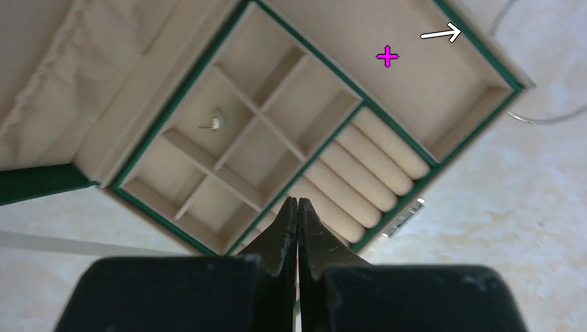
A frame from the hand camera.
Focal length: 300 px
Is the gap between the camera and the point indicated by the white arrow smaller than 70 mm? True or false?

False.

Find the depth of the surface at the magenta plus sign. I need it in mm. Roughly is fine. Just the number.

190

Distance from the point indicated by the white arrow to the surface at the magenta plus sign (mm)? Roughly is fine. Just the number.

41

